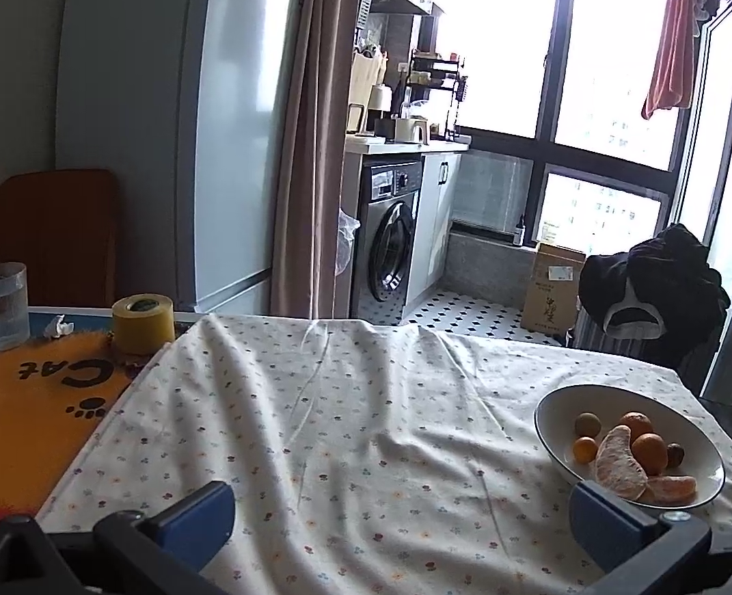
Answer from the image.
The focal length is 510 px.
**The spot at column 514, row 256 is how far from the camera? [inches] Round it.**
111in.

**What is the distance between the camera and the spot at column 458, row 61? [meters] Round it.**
2.69m.

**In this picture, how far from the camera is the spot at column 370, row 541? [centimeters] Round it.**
34cm.

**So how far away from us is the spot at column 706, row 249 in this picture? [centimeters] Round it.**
121cm.

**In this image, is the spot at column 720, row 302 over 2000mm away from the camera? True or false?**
False.

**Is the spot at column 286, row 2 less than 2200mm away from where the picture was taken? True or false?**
True.

